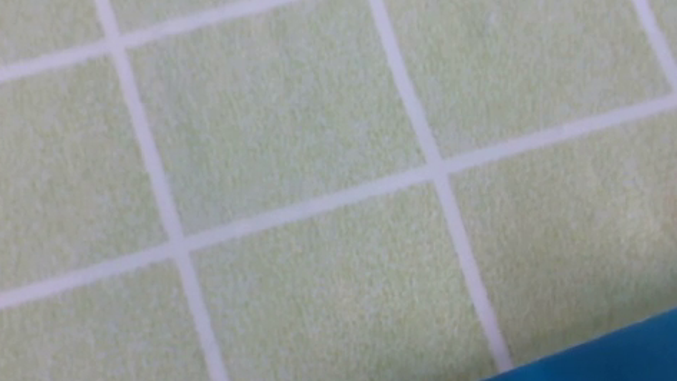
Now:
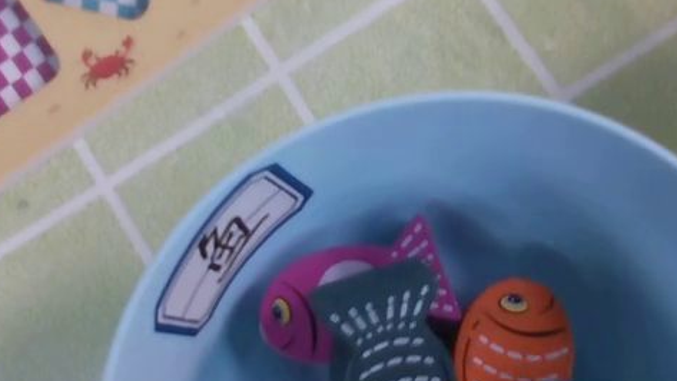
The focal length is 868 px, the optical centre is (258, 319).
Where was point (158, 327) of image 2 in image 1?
out of view
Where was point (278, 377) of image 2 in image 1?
out of view
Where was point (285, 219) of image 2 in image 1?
out of view
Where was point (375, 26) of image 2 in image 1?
out of view
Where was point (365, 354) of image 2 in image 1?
out of view
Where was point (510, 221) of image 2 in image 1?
out of view
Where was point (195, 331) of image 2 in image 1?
out of view
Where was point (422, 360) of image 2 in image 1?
out of view
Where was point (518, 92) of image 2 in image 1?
out of view
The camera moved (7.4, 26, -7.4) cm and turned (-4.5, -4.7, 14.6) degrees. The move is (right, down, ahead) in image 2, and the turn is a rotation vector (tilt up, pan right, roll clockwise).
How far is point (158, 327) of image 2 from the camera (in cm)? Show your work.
Same point in image 1: out of view, so can't triangulate
Depth by eye: about 16.1 cm
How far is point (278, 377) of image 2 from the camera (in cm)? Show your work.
Same point in image 1: out of view, so can't triangulate
Depth by eye: about 19.2 cm
